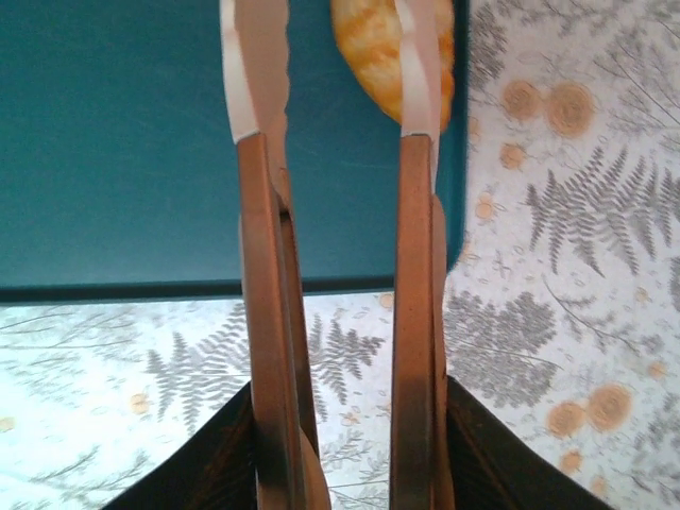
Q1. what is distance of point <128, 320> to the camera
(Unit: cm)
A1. 25.9 centimeters.

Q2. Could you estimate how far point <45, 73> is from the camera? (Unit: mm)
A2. 232 millimeters.

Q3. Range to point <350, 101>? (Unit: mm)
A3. 264 millimeters.

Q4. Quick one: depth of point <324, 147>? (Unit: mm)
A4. 264 millimeters.

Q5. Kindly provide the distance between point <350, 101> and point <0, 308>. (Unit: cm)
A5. 24.7 centimeters.

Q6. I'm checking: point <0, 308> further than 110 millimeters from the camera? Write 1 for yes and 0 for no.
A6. 1

